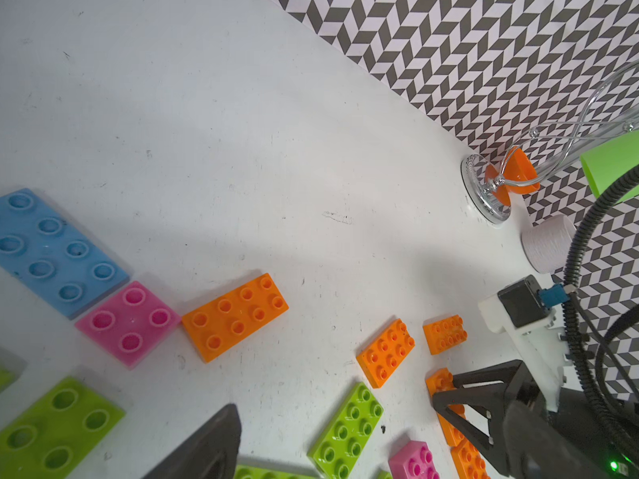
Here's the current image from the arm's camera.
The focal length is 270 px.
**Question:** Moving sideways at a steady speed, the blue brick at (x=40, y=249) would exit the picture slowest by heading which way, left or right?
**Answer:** Right

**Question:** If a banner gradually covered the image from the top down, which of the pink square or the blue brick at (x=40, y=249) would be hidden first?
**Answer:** The blue brick

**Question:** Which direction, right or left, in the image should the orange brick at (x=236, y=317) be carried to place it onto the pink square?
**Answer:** Left

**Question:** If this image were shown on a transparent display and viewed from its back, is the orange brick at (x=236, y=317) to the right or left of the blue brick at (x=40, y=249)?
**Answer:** Left

